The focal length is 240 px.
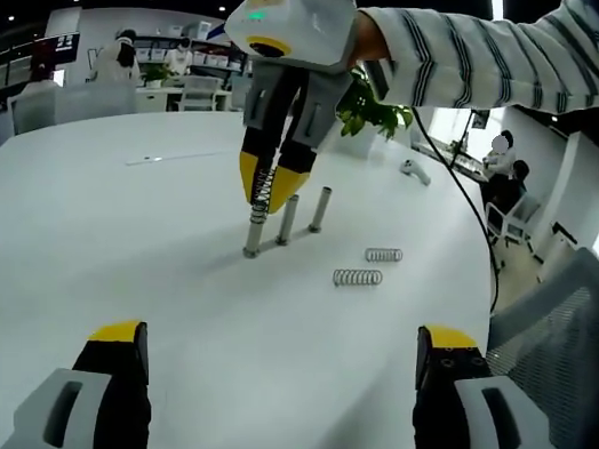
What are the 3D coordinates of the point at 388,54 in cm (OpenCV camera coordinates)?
(7.7, -14.2, 15.6)

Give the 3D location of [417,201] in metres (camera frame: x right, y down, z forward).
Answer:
(0.292, -0.054, 0.544)

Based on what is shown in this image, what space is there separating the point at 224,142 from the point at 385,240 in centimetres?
46.8

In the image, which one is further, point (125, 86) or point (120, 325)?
point (125, 86)

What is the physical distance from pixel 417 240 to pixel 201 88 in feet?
10.330

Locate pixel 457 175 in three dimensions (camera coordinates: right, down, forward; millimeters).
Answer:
(1067, -319, 1349)

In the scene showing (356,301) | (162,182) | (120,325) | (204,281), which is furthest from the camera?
(162,182)

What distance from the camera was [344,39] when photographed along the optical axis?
114 millimetres

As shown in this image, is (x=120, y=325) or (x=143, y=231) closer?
(x=120, y=325)

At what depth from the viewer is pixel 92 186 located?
261 mm

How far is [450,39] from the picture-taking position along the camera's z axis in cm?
12.5

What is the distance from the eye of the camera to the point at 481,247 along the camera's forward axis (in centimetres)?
41.8

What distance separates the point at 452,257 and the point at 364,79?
0.619m

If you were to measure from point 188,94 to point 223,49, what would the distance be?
11.133 feet

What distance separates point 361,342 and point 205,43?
21.382ft

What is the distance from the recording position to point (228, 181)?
378mm

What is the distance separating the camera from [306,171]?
0.184m

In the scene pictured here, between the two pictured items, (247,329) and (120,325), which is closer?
(120,325)

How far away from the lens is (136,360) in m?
0.063

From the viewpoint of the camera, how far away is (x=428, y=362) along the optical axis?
0.077 metres

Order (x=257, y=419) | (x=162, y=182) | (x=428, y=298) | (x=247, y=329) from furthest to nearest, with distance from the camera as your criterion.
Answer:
(x=162, y=182) → (x=428, y=298) → (x=247, y=329) → (x=257, y=419)

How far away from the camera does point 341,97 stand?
152mm

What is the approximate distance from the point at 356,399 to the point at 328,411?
0.075ft
